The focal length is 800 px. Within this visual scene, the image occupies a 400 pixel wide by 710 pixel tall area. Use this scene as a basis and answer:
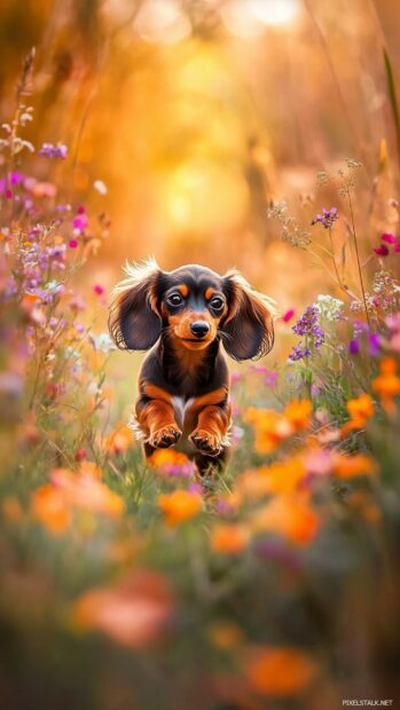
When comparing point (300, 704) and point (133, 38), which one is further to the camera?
point (133, 38)

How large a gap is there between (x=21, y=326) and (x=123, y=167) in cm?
757

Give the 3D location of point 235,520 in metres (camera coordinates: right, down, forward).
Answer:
(0.09, 0.43, 2.08)

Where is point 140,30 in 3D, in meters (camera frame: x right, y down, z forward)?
(-0.60, -3.29, 8.09)

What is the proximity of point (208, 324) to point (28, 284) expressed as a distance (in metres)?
0.67

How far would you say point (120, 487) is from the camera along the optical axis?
2.63 metres

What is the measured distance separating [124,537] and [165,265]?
301 inches

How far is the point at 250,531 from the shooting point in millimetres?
1515

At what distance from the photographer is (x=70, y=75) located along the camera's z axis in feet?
12.0

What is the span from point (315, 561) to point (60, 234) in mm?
2538

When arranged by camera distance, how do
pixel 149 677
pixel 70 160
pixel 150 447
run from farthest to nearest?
pixel 70 160 → pixel 150 447 → pixel 149 677

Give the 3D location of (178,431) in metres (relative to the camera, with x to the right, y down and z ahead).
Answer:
(-0.08, 0.28, 2.98)

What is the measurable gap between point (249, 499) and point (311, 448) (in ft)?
2.03

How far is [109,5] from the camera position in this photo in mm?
4324

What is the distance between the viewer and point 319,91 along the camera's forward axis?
16.4 ft

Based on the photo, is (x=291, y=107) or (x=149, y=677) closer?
(x=149, y=677)

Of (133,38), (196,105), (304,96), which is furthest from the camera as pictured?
(196,105)

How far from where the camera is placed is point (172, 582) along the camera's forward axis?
58.2 inches

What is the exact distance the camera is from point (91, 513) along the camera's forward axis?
1.58 m

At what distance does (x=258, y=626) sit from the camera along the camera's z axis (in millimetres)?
1479

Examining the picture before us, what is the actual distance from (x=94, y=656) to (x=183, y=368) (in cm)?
211

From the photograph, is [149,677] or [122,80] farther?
[122,80]

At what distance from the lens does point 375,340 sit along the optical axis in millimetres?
2545
